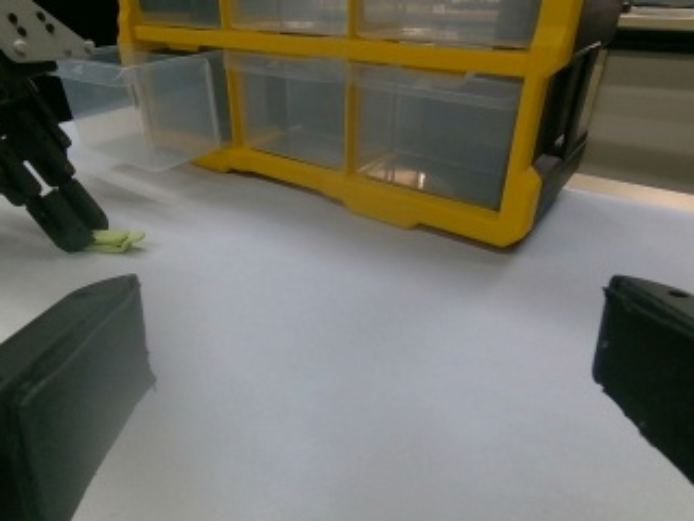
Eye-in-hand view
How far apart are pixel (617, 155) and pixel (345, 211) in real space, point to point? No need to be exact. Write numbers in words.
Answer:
one thousand one hundred ten millimetres
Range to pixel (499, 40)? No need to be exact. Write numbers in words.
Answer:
two hundred sixty millimetres
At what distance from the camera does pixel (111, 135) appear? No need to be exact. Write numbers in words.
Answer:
three hundred sixty-six millimetres
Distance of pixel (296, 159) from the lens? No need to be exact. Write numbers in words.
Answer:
three hundred eighty-two millimetres
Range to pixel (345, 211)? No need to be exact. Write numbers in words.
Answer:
three hundred fifty-six millimetres
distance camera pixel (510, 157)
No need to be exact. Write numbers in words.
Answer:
two hundred seventy-eight millimetres
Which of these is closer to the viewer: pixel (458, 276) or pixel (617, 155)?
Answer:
pixel (458, 276)
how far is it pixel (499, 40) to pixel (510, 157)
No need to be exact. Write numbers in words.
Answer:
sixty-four millimetres
